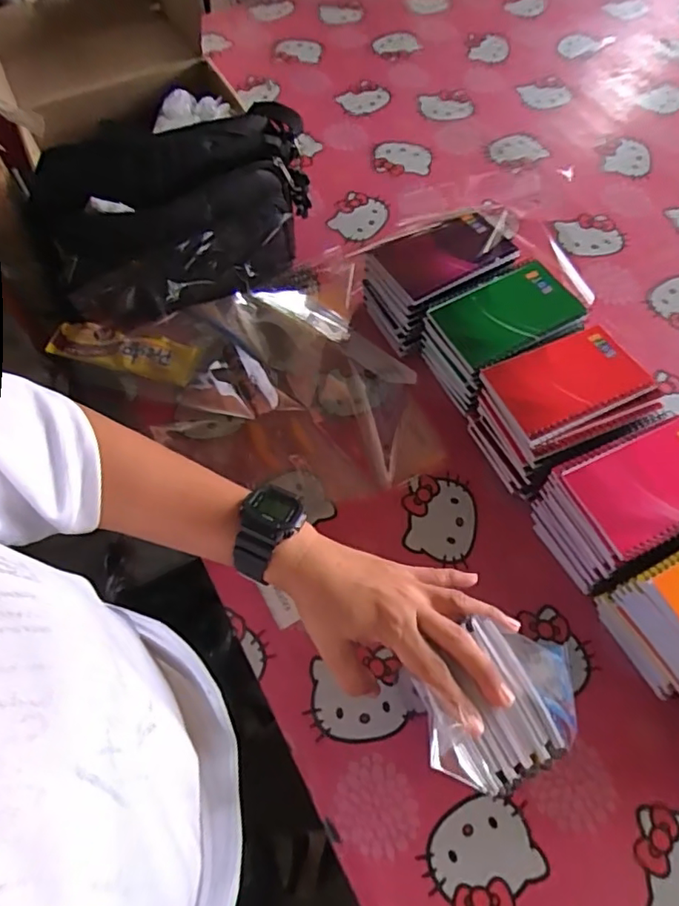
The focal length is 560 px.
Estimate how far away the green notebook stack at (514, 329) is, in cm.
57.3
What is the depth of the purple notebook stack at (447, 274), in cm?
60.9
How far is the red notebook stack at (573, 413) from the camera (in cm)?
53.3
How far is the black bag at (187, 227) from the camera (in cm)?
60.0
